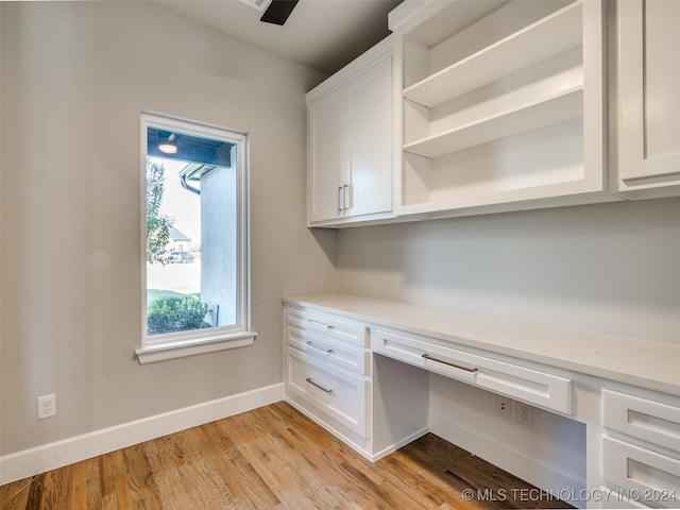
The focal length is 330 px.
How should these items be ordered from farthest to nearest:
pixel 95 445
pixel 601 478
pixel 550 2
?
pixel 95 445
pixel 550 2
pixel 601 478

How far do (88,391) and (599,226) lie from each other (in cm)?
278

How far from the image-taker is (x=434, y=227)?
2113 millimetres

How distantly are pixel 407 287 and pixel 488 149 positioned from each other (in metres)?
1.00

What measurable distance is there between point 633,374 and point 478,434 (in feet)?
3.84

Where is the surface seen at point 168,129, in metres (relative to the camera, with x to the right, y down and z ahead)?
(-1.15, -0.84, 2.19)

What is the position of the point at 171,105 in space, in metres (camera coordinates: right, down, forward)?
(-1.10, -0.97, 2.13)

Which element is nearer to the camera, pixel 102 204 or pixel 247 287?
pixel 102 204

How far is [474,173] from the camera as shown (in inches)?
73.4

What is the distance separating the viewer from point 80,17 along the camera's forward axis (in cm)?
184

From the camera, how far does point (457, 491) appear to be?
1.60 m

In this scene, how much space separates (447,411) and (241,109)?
2510mm

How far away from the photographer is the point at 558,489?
1.55 meters

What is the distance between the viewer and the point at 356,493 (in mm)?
1579

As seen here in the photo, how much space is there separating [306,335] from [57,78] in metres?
2.09

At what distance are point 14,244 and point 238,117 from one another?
1515 mm

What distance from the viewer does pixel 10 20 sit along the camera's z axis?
1.66 meters

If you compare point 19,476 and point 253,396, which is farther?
point 253,396

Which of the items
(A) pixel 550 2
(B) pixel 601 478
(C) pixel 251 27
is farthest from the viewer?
(C) pixel 251 27

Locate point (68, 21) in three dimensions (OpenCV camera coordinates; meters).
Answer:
(-1.50, -1.29, 1.81)

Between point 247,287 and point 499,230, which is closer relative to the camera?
point 499,230

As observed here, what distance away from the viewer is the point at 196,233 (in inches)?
91.2

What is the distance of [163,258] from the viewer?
2.18m
